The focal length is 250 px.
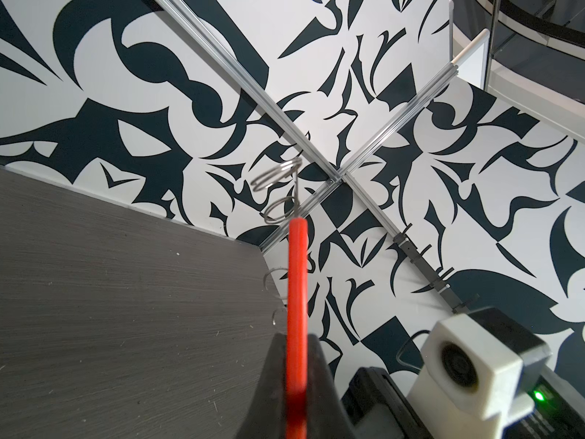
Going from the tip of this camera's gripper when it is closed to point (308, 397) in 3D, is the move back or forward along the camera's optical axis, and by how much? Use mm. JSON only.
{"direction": "back", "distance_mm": 29}

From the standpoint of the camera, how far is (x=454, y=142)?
78.1 centimetres

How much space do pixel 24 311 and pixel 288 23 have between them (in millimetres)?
651

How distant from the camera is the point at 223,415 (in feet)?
1.547

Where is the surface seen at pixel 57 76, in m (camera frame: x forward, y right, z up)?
(0.414, -0.404, 0.231)

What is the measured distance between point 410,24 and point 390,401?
0.821 meters

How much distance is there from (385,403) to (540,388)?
9.9 centimetres

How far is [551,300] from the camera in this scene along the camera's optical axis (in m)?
0.581

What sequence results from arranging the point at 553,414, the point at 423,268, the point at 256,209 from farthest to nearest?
the point at 256,209
the point at 423,268
the point at 553,414

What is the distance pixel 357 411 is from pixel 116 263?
0.506 meters

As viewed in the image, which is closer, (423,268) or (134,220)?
(134,220)

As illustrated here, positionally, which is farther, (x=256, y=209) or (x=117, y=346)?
(x=256, y=209)

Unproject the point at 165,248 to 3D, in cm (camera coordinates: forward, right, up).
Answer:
(61.7, -31.7, -6.7)

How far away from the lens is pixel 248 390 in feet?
1.782

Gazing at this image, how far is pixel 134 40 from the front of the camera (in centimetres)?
42.7

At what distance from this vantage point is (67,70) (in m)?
0.415

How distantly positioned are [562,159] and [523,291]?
0.341 m

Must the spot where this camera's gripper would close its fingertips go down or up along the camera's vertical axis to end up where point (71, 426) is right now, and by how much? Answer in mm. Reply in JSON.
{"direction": "down", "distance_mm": 191}

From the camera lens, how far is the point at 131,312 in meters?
0.455

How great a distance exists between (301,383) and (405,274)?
779 millimetres

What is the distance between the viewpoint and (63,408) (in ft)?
1.048

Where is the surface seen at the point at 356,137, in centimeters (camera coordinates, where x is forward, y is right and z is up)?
(87.1, 23.0, 27.6)

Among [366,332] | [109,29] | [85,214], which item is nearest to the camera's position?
[109,29]

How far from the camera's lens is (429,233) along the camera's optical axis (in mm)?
752

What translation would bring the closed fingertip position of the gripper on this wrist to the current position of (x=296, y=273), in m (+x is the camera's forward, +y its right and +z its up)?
(-0.023, 0.002, 0.032)

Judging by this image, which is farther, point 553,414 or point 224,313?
point 224,313

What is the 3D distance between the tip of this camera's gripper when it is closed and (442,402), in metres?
0.111
